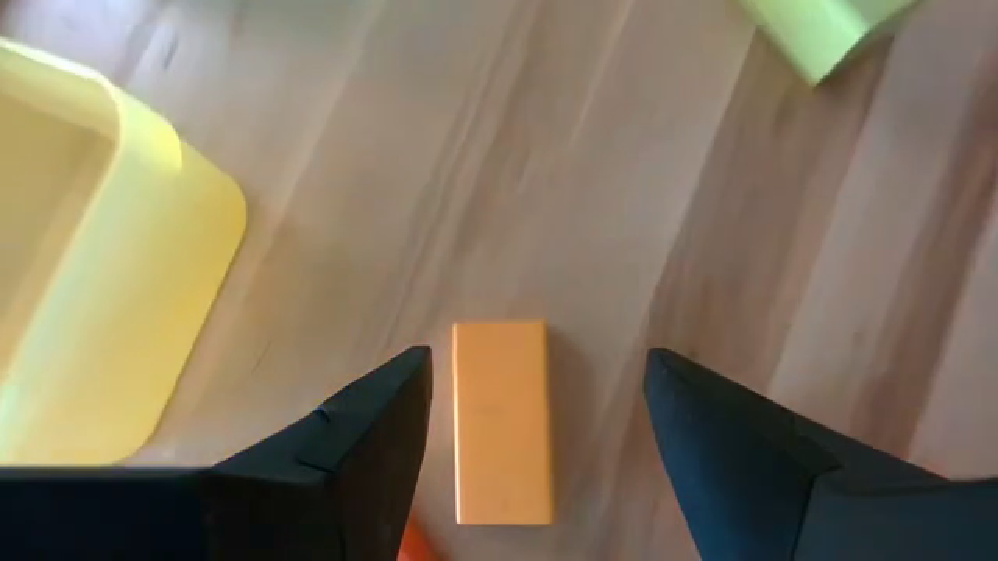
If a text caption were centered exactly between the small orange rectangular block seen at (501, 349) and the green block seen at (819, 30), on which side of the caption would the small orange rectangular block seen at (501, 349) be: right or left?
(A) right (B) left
B
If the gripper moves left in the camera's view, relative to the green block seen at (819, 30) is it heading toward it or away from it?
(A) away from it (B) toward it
A
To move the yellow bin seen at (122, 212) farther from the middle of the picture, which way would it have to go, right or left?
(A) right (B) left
B
